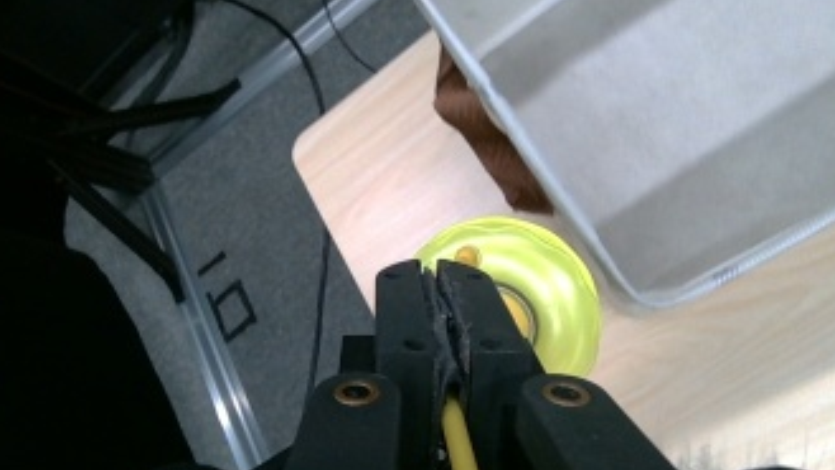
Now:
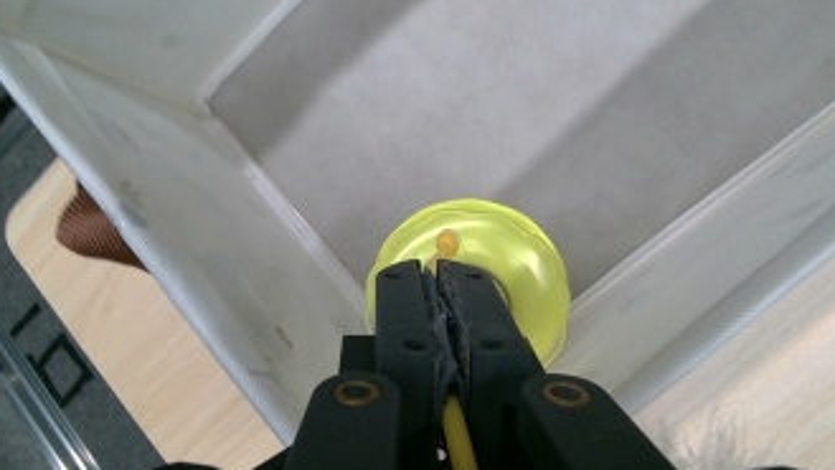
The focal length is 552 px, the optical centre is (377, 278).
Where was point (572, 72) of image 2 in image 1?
[784, 68]
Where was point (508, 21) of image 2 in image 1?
[734, 25]
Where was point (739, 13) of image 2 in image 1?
out of view
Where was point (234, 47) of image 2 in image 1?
[503, 28]
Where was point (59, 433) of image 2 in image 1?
[220, 363]
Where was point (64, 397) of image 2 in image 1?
[229, 334]
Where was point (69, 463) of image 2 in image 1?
[223, 391]
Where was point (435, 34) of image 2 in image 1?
[669, 31]
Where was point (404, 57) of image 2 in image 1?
[640, 46]
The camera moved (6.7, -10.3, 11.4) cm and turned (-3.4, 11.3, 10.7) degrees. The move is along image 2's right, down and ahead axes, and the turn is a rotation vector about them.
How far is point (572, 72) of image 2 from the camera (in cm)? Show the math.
Match in image 1: (784, 68)
Lens distortion: small
Without the rotation = (784, 68) rotated by (3.4, -11.3, -10.7) degrees = (601, -3)
Parallax in y = -3 - 72 = -75 px
Pixels from centre = -3 - 278 = -281 px
Depth = (focal length × move down - pixels from centre × move ahead) / parallax = (552 × (-10.3) - (-281) × 11.4) / (-75) = (-5685.6 - (-3203.4)) / (-75) = -2482.2 / (-75) = 33.1 cm
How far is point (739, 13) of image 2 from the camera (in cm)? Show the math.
Match in image 1: out of view, so can't triangulate
Depth ≈ 30.2 cm
